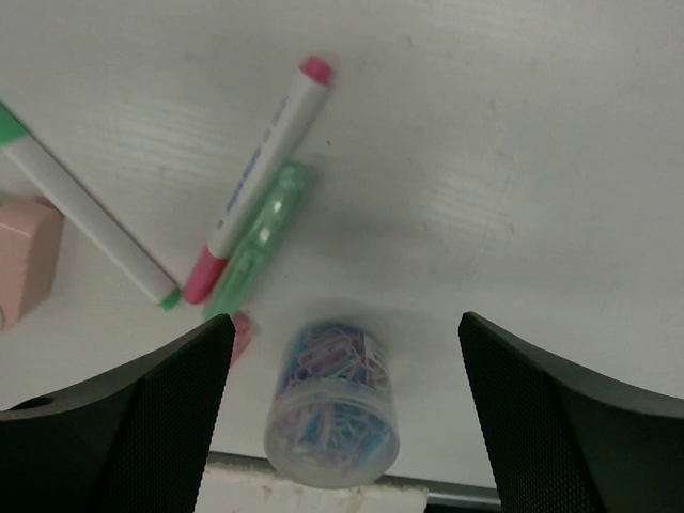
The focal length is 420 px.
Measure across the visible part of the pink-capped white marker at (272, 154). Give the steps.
Real span ~ 12.1 cm
Endpoints: (191, 303), (324, 61)
Apparent span = sqrt((324 - 191)**2 + (303 - 61)**2) = 276 px
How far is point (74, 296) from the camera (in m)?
0.204
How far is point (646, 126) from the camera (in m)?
0.170
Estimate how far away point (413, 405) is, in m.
0.240
